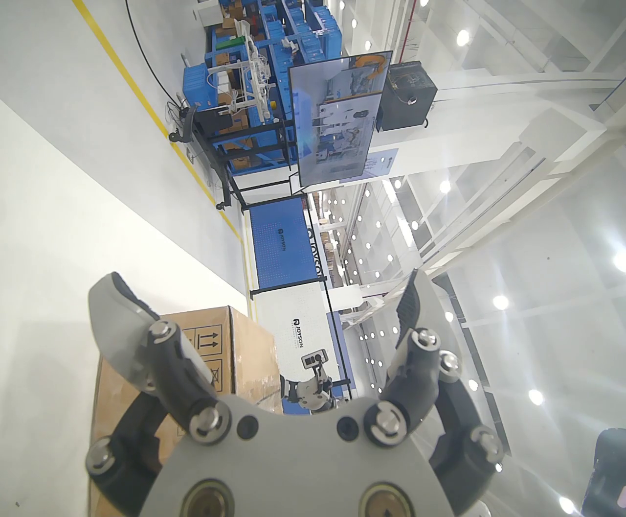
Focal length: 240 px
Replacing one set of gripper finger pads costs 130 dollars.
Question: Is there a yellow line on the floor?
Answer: Yes, a yellow line runs along the floor.

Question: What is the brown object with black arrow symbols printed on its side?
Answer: It is a cardboard box.

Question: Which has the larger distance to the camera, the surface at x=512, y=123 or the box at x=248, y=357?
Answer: the surface at x=512, y=123

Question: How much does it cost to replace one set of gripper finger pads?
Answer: 130 dollars.

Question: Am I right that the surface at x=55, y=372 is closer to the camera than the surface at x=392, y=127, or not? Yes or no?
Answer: yes

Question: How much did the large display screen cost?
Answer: The photo doesn't show what the screen cost, so I can't tell.

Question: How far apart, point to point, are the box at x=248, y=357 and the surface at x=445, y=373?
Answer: 0.9 feet

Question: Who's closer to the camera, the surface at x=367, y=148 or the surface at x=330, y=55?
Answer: the surface at x=367, y=148

